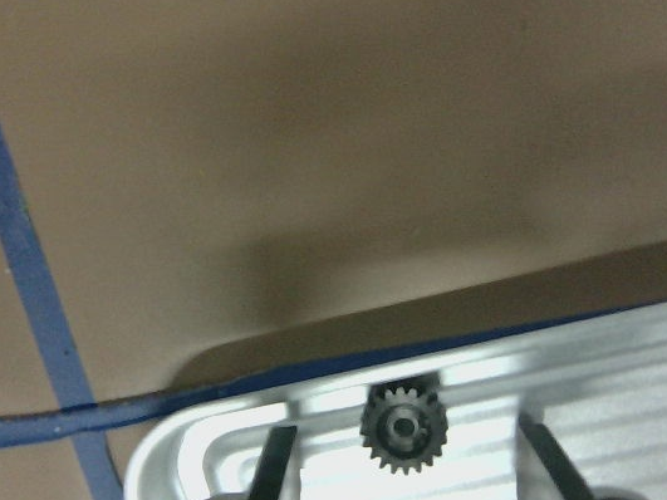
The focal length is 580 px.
Input: Identify whether the end effector should move up or down in the wrist image to point at the gear at x=403, y=422.
Output: up
